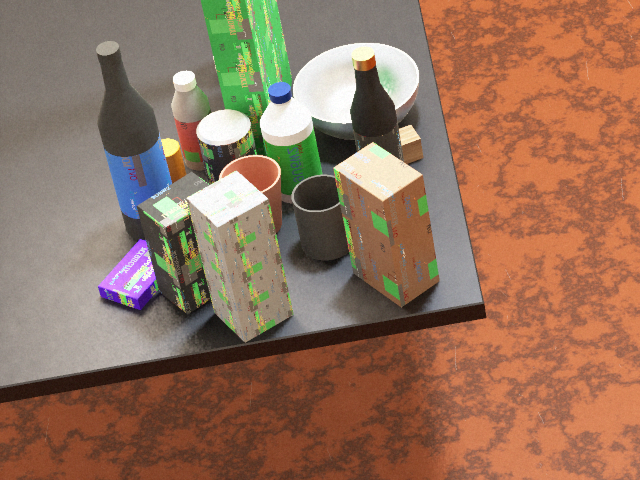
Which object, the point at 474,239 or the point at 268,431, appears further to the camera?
the point at 474,239

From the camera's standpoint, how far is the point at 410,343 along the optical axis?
13.198ft

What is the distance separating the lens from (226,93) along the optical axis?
10.706 feet

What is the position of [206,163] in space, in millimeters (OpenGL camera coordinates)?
(-153, 103, -3267)

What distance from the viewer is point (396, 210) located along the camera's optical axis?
3.000 metres

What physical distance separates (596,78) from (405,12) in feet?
3.228

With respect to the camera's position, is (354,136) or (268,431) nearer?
(354,136)

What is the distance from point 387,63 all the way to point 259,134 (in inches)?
9.10

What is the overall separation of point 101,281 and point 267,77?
1.177ft

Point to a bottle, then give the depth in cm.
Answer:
(289, 138), 320.2 cm

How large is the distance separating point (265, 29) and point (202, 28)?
0.333 meters

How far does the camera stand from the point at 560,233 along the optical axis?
4.168 m

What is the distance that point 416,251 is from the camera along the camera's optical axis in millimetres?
3063

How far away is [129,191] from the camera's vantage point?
3210 millimetres

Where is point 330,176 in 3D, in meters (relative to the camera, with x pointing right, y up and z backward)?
(0.014, 0.083, -3.177)

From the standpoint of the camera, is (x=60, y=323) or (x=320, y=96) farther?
(x=320, y=96)

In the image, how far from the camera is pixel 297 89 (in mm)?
3371

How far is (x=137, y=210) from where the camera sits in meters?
3.231
